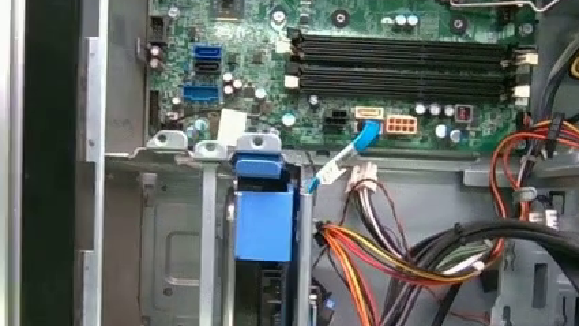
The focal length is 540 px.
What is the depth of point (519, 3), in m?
0.325
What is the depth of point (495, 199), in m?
0.333
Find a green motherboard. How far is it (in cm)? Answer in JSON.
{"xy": [303, 19], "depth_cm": 33.5}
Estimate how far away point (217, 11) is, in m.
0.336
